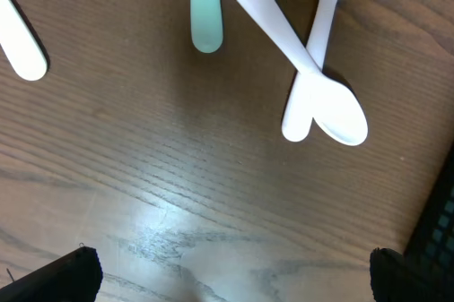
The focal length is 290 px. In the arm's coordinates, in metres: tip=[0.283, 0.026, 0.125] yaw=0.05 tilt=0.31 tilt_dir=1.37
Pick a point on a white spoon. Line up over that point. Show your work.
White spoon: pixel (328, 99)
Going straight down, the gripper lands at: (216, 177)
Offset right in the picture ≈ 0.083 m
Offset up in the picture ≈ 0.061 m
Picture right, in the arm's axes = (cos(yaw), sin(yaw)) = (cos(0.05), sin(0.05)) = (0.999, 0.050)
Picture up, in the arm's axes = (-sin(yaw), cos(yaw)) = (-0.050, 0.999)
Move = offset right * picture right + offset up * picture up = 0.083 * (0.999, 0.050) + 0.061 * (-0.050, 0.999) = (0.080, 0.065) m
New position = tip + move = (0.283, 0.026) + (0.080, 0.065) = (0.363, 0.091) m
Distance to move = sqrt(0.080^2 + 0.065^2) = 0.103 m
Already lined up (within 0.02 m)? 0.103 >= 0.02, so no
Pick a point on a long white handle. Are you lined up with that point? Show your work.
Long white handle: pixel (17, 40)
Going straight down, the gripper lands at: (216, 177)
Offset right in the picture ≈ -0.138 m
Offset up in the picture ≈ 0.099 m
Picture right, in the arm's axes = (cos(yaw), sin(yaw)) = (cos(0.05), sin(0.05)) = (0.999, 0.050)
Picture up, in the arm's axes = (-sin(yaw), cos(yaw)) = (-0.050, 0.999)
Move = offset right * picture right + offset up * picture up = -0.138 * (0.999, 0.050) + 0.099 * (-0.050, 0.999) = (-0.143, 0.092) m
New position = tip + move = (0.283, 0.026) + (-0.143, 0.092) = (0.140, 0.118) m
Distance to move = sqrt((-0.143)^2 + 0.092^2) = 0.170 m
Lined up (within 0.02 m)? 0.170 >= 0.02, so no
